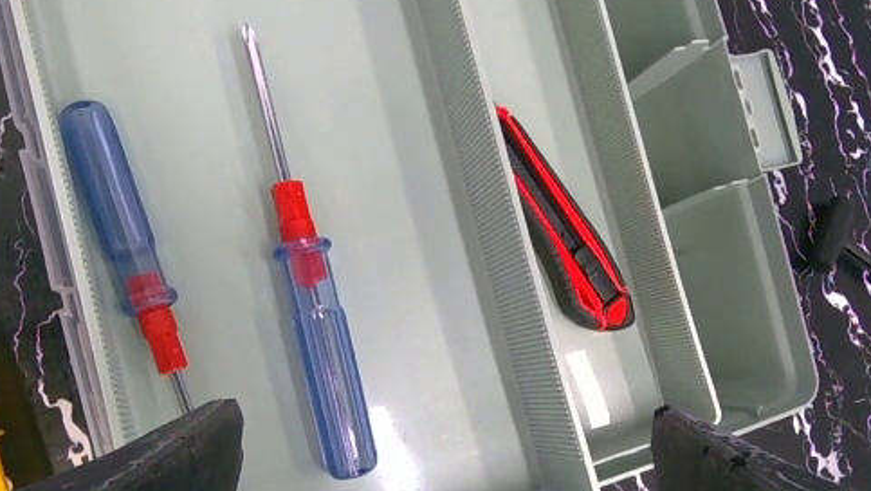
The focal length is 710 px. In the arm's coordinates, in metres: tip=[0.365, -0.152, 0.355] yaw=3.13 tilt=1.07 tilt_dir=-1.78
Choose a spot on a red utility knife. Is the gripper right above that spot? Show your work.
Red utility knife: pixel (567, 239)
Spot straight below the gripper: (325, 427)
Offset right in the picture ~ 0.142 m
Offset up in the picture ~ 0.108 m
Picture right, in the arm's axes = (cos(yaw), sin(yaw)) = (cos(3.13), sin(3.13)) = (-1.000, 0.012)
Picture up, in the arm's axes = (-sin(yaw), cos(yaw)) = (-0.012, -1.000)
Move = offset right * picture right + offset up * picture up = 0.142 * (-1.000, 0.012) + 0.108 * (-0.012, -1.000) = (-0.143, -0.106) m
Target = tip + move = (0.365, -0.152) + (-0.143, -0.106) = (0.222, -0.258) m
Distance to move = sqrt((-0.143)**2 + (-0.106)**2) = 0.178 m
Lined up (within 0.02 m)? 0.178 >= 0.02, so no
